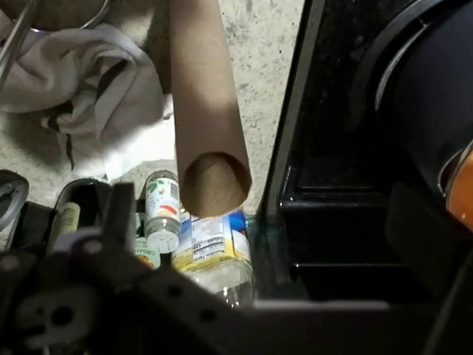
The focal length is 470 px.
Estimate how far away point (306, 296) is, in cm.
49.8
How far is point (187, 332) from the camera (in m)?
0.08
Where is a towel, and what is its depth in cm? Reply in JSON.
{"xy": [81, 78], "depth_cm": 47.2}
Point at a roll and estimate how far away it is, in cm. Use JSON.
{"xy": [212, 155], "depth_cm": 26.2}
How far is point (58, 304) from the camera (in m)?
0.11
